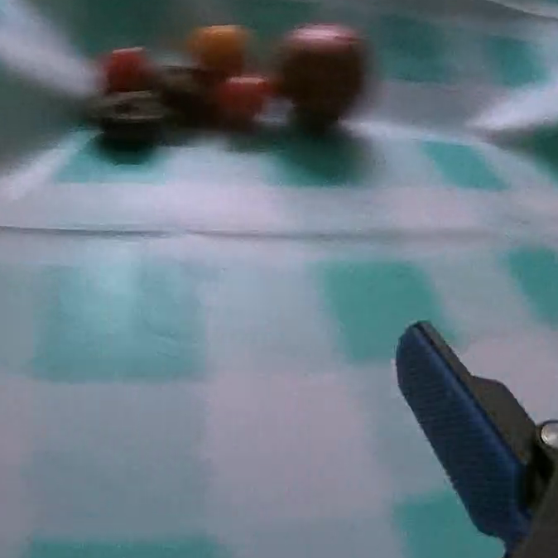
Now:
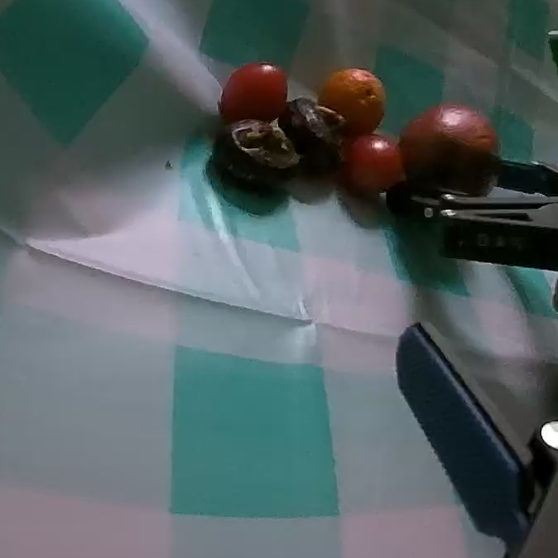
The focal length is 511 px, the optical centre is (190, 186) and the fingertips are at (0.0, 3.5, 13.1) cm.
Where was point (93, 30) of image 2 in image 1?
out of view
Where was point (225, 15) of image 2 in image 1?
[94, 20]
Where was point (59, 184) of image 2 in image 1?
out of view
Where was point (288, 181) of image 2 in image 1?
[163, 130]
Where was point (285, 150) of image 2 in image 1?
[153, 108]
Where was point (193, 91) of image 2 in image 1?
[63, 86]
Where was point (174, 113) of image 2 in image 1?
[50, 105]
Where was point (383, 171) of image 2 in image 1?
[251, 104]
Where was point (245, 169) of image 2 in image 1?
[121, 130]
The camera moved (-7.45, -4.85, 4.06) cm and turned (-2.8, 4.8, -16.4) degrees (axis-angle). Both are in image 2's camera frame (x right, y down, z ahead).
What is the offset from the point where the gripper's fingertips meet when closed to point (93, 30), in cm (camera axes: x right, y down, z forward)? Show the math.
In image 1: out of view, so can't triangulate
Estimated depth ≈ 16.4 cm
Right of the camera ≈ -3.3 cm
Down from the camera ≈ -5.3 cm
From the fingertips = (right, down, depth) - fingertips = (-3.3, -5.3, 16.4) - (0.0, 3.5, 13.1) = (-3.3, -8.8, 3.3) cm
If I closed now, would that point be between the fingertips? no
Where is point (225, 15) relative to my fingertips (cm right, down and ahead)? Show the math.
In image 1: (94, 20)
Lens distortion: small
Without the rotation = (94, 20) rotated by (2.8, -4.8, 16.4) degrees = (104, -38)
Disparity in x = 104 - 225 = -121 px
Pixels from centre = 104 - 190 = -86 px
Depth = (focal length · move right - pixels from centre · move ahead) / disparity = (511 · (-7.45) - (-86) · 4.06) / (-121) = (-3806.95 - (-349.16)) / (-121) = -3457.79 / (-121) = 28.6 cm
Right of the camera ≈ 2.0 cm
Down from the camera ≈ -10.0 cm
From the fingertips = (right, down, depth) - fingertips = (2.0, -10.0, 28.6) - (0.0, 3.5, 13.1) = (2.0, -13.5, 15.5) cm
If I closed now, would that point be between the fingertips? no
